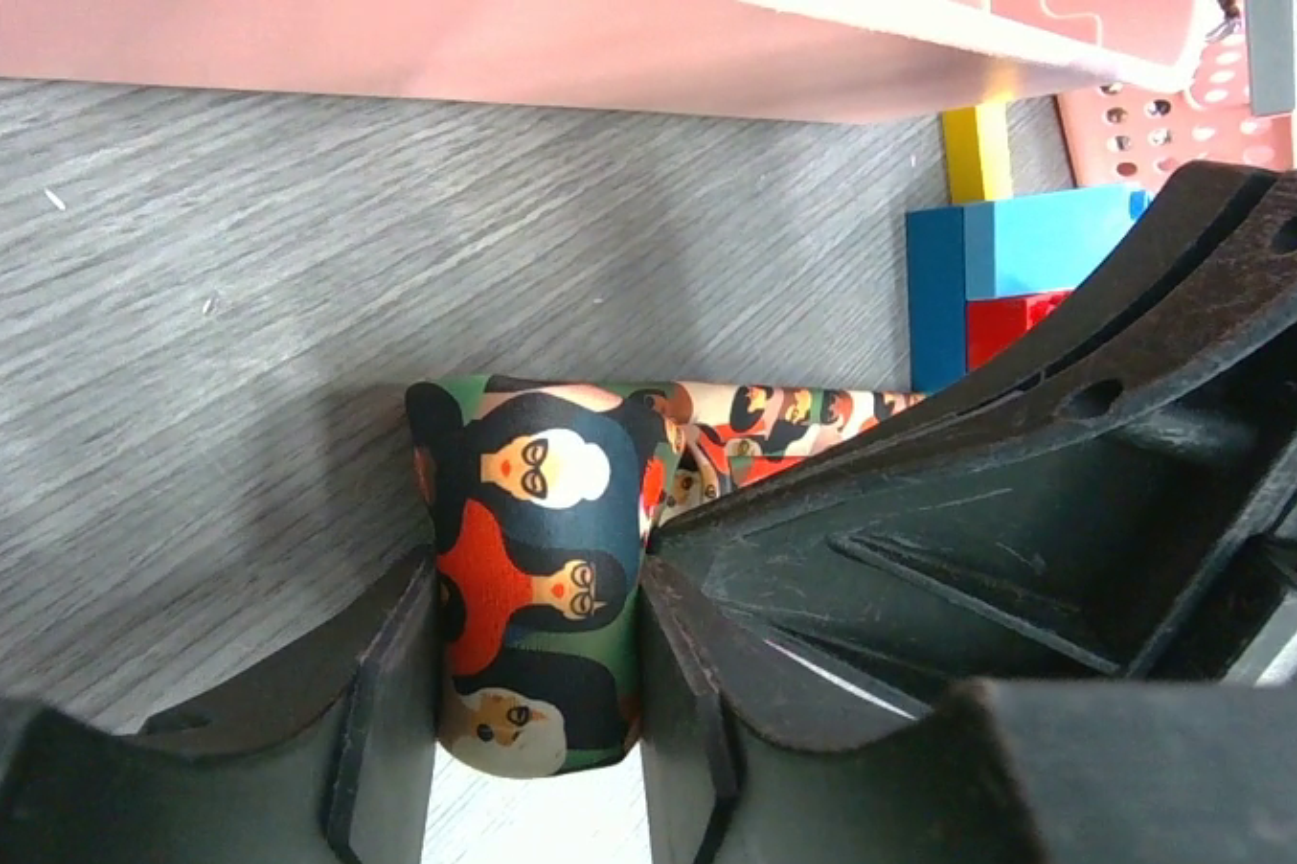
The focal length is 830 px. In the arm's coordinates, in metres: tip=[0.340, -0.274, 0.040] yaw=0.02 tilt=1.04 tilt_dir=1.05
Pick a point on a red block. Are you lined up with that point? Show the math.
Red block: at (1002, 317)
Where the gripper would land, going straight down: (452, 548)
Offset right in the image ≈ 0.196 m
Offset up in the image ≈ 0.061 m
Image right, in the arm's axes = (cos(yaw), sin(yaw)) = (cos(0.02), sin(0.02)) = (1.000, 0.020)
Image up, in the arm's axes = (-sin(yaw), cos(yaw)) = (-0.020, 1.000)
Move = offset right × image right + offset up × image up = 0.196 × (1.000, 0.020) + 0.061 × (-0.020, 1.000) = (0.195, 0.065) m
Target = tip + move = (0.340, -0.274) + (0.195, 0.065) = (0.535, -0.209) m
Distance to move = √(0.195² + 0.065²) = 0.206 m
Lined up (within 0.02 m)? 0.206 ≥ 0.02, so no
